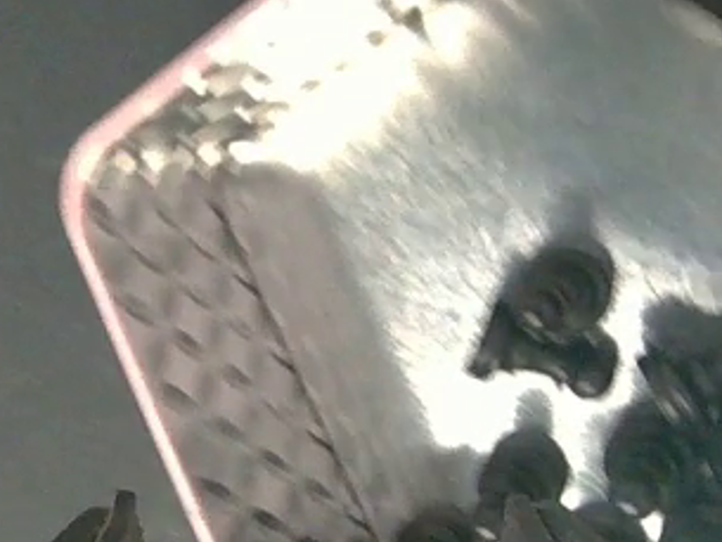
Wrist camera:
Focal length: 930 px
Prompt: Compute the depth of the surface at 659,126 in camera coordinates.
(1) 154 millimetres (2) 81 millimetres
Response: 1

Prompt: Which lies at the greater depth: the surface at 635,164 or the surface at 1,76?
(1) the surface at 635,164 (2) the surface at 1,76
Response: 2

Prompt: How far do you reckon the surface at 635,164 is from the surface at 304,55?
(1) 84 millimetres (2) 41 millimetres (3) 59 millimetres
Response: 3

Prompt: How far off is the surface at 422,327 from whoever took this picture?
(1) 24 millimetres (2) 46 millimetres (3) 177 millimetres (4) 91 millimetres
Response: 3

Prompt: Say the depth of the surface at 3,370.
(1) 163 millimetres (2) 233 millimetres
Response: 2

